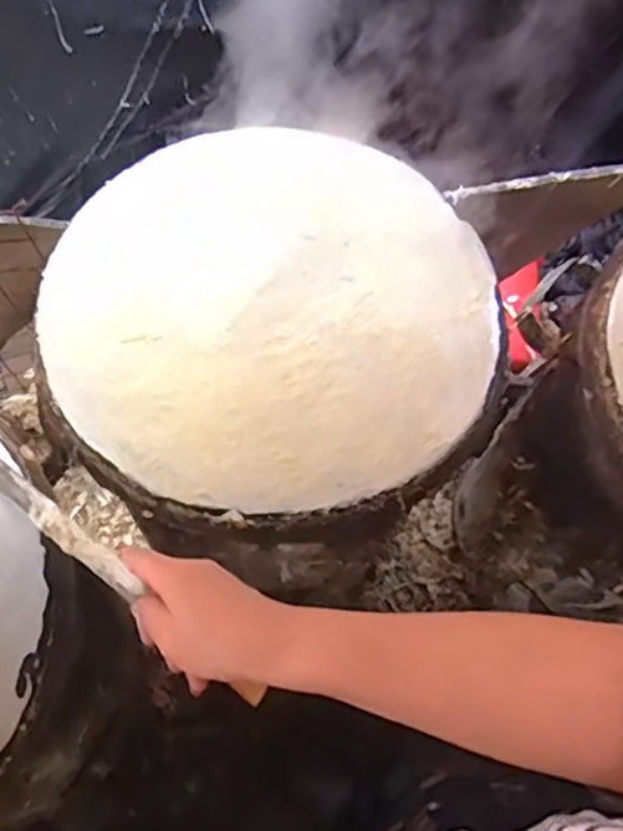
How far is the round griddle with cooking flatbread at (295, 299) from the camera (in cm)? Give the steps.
Edge pixels: (35, 320), (500, 323)
Actual size ≈ 38.4 cm
Size in pixels = √((500 − 35)² + (323 − 320)²) = 465 px
Focal length ≈ 740 px
Depth = focal length × actual size / size in pixels = 740 × 38.4 / 465 = 61.1 cm
